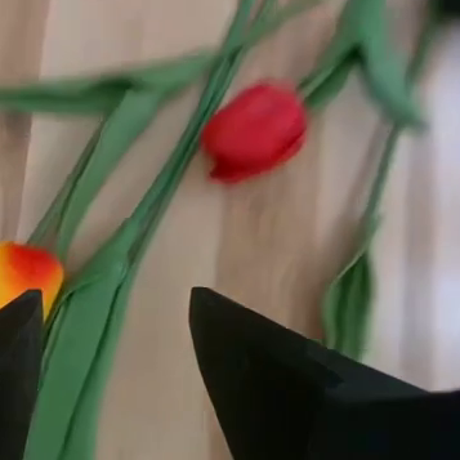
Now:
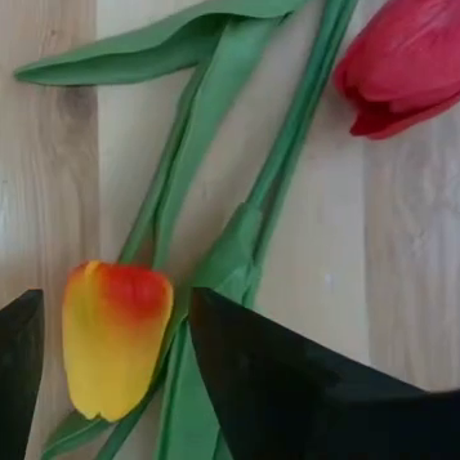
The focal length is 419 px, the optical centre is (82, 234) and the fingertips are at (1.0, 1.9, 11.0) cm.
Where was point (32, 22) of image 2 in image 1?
out of view
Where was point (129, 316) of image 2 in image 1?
[26, 283]
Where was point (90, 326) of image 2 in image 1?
out of view
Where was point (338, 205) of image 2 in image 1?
[200, 232]
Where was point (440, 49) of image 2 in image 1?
[258, 129]
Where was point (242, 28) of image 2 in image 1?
[142, 93]
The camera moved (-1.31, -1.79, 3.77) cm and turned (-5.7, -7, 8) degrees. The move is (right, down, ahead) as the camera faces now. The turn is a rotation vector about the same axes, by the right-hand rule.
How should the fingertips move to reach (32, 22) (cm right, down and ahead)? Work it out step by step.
Match in image 1: out of view, so can't triangulate
Estimated depth ~ 13.9 cm
Right of the camera = (x - centre x) * depth / focal length = (32 - 82) * 13.9 / 419 = -1.7 cm
Down from the camera = (y - centre y) * depth / focal length = (22 - 234) * 13.9 / 419 = -7.0 cm
From the fingertips = (right, down, depth) - fingertips = (-1.7, -7.0, 13.9) - (1.0, 1.9, 11.0) = (-2.7, -8.9, 2.9) cm
Between the fingers? no
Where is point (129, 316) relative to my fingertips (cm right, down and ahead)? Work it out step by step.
Match in image 1: (26, 283)
Lens distortion: small
Without the rotation = (26, 283) rotated by (5.7, 7, -8) degrees = (82, 245)
Parallax in y = 245 - 316 = -71 px
Pixels from centre = 245 - 234 = 11 px
Depth = (focal length * move down - pixels from centre * move ahead) / parallax = (419 * (-1.79) - 11 * 3.77) / (-71) = (-750.01 - 41.47) / (-71) = -791.48 / (-71) = 11.1 cm
Right of the camera = (x - centre x) * depth / focal length = (129 - 82) * 11.1 / 419 = 1.2 cm
Down from the camera = (y - centre y) * depth / focal length = (316 - 234) * 11.1 / 419 = 2.2 cm
From the fingertips = (right, down, depth) - fingertips = (1.2, 2.2, 11.1) - (1.0, 1.9, 11.0) = (0.2, 0.3, 0.1) cm
Between the fingers? yes
